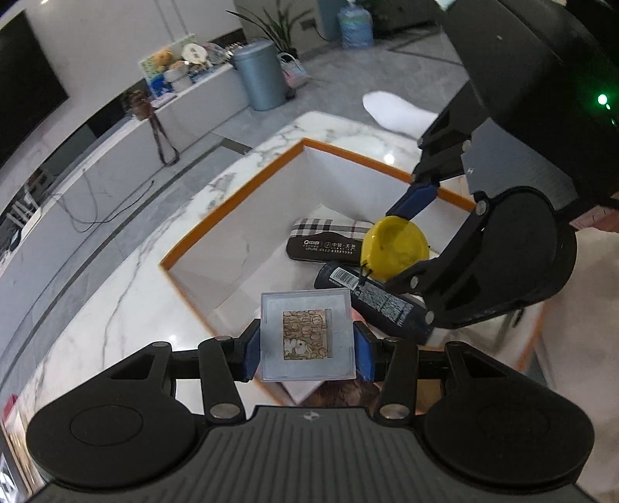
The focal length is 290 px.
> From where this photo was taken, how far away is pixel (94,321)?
Roughly 37.7cm.
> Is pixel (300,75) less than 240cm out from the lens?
yes
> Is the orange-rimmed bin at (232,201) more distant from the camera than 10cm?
yes
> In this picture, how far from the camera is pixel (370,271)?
Close to 19.6cm.
